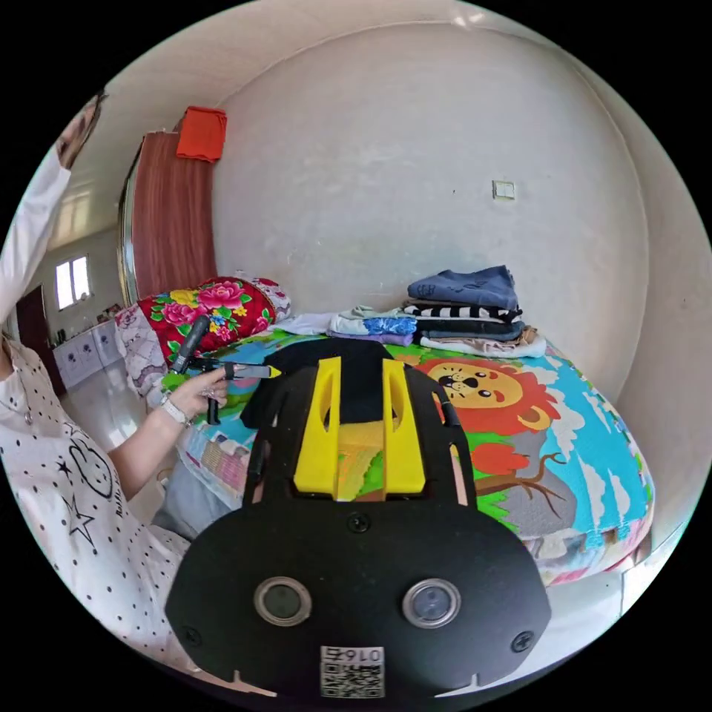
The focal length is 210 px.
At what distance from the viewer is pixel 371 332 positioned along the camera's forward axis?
1117 mm

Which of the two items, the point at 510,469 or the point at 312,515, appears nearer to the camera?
the point at 312,515

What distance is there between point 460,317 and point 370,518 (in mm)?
1053

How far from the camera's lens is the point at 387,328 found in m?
1.078

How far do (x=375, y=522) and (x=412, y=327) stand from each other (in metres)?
1.060

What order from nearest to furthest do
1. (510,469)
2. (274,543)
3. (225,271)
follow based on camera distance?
(274,543) < (510,469) < (225,271)

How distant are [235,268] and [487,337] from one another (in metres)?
2.288

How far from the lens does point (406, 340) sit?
3.528 ft

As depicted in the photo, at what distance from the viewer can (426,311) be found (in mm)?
1025

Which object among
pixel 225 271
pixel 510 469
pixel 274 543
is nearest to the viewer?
pixel 274 543

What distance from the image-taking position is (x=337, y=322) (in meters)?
1.210

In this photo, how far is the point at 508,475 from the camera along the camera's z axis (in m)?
0.347

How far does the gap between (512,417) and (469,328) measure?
53.8 centimetres

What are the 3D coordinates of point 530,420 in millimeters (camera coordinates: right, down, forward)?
(510, 172, 486)

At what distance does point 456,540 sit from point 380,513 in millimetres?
22

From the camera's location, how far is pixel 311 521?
45 millimetres

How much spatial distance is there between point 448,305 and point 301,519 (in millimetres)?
1100

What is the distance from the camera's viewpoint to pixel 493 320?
865mm

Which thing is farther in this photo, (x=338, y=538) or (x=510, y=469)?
(x=510, y=469)

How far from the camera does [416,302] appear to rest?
1062 mm

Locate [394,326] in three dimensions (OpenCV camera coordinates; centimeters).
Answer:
(18.0, -18.9, 106.5)

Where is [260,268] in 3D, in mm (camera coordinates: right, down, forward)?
(-952, -908, 1751)

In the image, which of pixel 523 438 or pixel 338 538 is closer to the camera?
pixel 338 538
